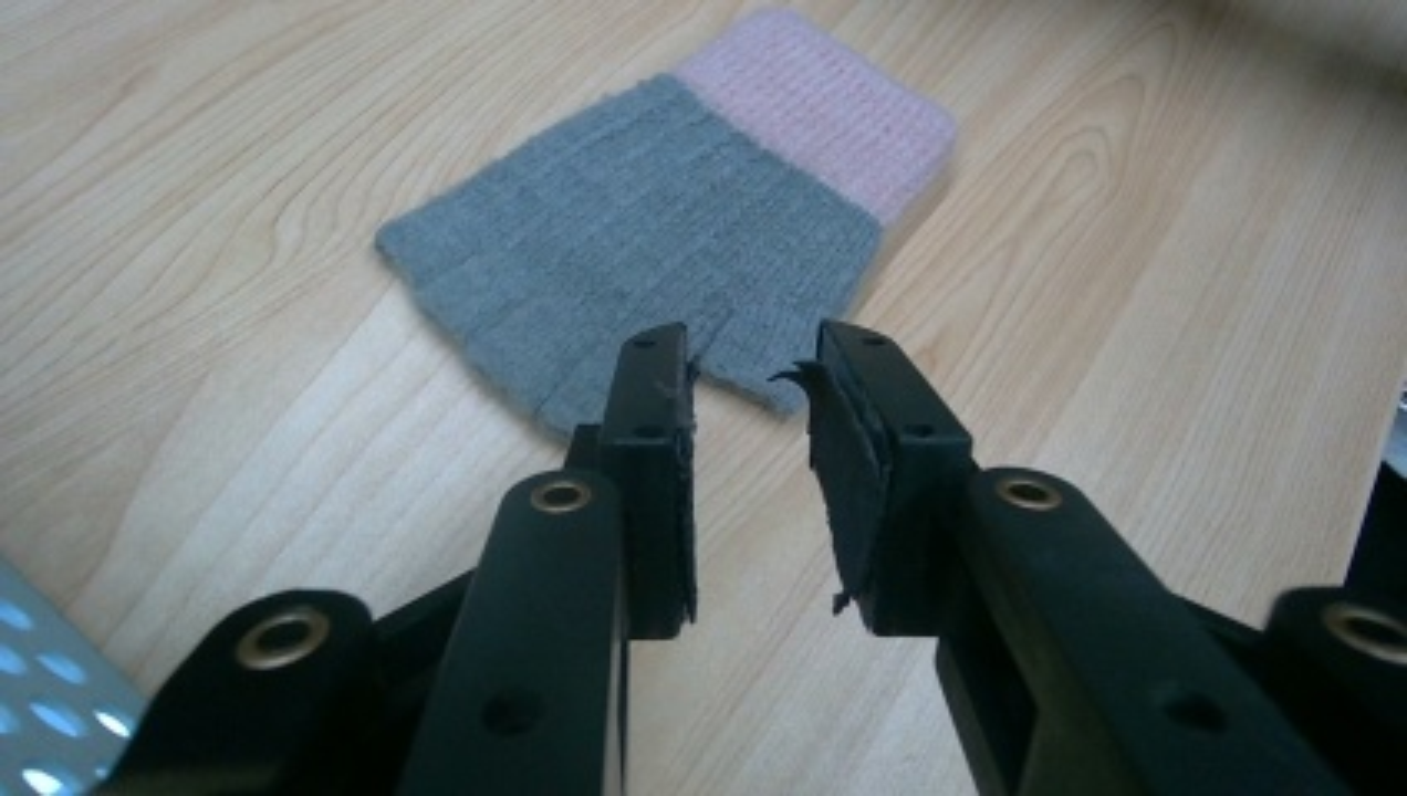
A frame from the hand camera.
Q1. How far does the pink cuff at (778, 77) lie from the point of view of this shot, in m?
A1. 0.216 m.

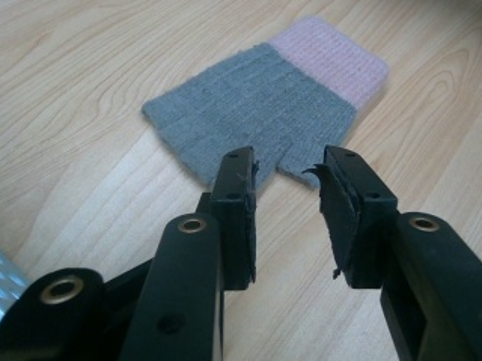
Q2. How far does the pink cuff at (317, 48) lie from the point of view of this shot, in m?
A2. 0.230 m.

